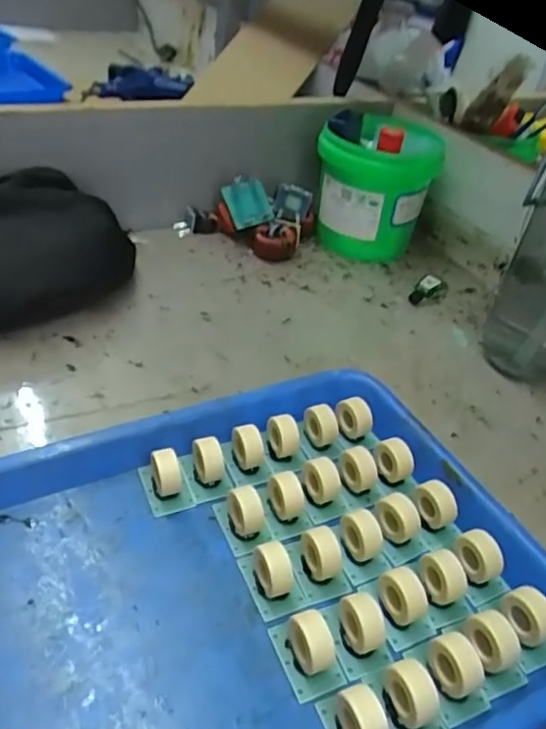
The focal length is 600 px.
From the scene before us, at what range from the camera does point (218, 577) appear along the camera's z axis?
0.332 meters

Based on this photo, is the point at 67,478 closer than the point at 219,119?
Yes

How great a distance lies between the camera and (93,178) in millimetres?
633

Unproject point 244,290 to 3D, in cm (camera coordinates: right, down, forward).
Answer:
(-2.8, -7.1, 57.6)

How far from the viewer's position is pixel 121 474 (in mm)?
379

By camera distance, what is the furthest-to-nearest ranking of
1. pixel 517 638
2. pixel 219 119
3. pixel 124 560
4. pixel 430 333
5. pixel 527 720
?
pixel 219 119 → pixel 430 333 → pixel 124 560 → pixel 517 638 → pixel 527 720

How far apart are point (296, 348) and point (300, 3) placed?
0.678 m

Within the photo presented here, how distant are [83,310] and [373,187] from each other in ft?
0.974

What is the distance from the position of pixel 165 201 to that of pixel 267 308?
22.8 cm

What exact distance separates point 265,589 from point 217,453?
0.090 metres

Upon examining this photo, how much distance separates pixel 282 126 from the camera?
657mm

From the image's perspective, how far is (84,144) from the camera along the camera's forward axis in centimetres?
58.8

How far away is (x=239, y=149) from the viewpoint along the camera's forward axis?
663mm

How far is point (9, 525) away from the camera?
1.127 feet

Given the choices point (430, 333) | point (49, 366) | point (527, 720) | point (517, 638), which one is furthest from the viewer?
point (430, 333)

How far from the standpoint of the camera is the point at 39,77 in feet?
3.169

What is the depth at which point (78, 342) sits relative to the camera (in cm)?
48.5

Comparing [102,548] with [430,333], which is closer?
[102,548]

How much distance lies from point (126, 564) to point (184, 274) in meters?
0.318

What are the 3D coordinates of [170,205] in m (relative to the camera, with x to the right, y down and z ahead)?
(-0.118, -0.183, 0.696)

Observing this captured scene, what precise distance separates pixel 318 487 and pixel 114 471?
5.03 inches

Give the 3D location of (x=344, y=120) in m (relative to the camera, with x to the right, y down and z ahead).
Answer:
(0.070, -0.240, 0.594)
